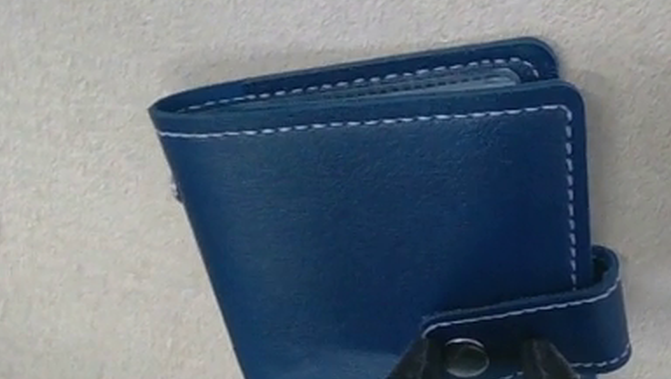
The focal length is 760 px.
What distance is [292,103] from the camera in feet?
0.456

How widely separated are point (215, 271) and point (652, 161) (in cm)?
8.6

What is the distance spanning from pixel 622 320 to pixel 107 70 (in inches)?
4.31

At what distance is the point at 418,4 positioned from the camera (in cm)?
13.5

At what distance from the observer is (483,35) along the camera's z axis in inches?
5.27

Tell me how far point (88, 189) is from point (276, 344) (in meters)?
0.052

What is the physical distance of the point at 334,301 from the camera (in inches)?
5.84

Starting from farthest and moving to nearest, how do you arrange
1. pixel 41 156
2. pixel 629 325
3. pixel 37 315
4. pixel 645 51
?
pixel 37 315 > pixel 41 156 > pixel 629 325 > pixel 645 51

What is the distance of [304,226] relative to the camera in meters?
0.143

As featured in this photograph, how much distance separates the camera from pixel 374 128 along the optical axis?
0.433 ft

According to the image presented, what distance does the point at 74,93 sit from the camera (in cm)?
16.3

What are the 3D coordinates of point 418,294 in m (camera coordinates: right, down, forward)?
(0.016, 0.020, 0.143)

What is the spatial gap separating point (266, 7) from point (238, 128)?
23mm

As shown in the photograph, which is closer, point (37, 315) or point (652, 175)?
point (652, 175)

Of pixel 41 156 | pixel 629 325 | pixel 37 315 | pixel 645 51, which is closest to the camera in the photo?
pixel 645 51

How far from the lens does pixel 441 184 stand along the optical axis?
0.133 m

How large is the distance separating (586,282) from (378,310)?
0.132ft

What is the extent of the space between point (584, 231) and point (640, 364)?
0.141 ft

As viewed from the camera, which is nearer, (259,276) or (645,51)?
(645,51)

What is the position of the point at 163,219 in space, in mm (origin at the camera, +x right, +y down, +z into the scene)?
(-35, 7, 170)

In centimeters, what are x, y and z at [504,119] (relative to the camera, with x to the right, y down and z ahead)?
(2.8, -1.2, 12.6)

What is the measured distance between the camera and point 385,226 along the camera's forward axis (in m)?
0.139

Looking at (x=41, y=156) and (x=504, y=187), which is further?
(x=41, y=156)
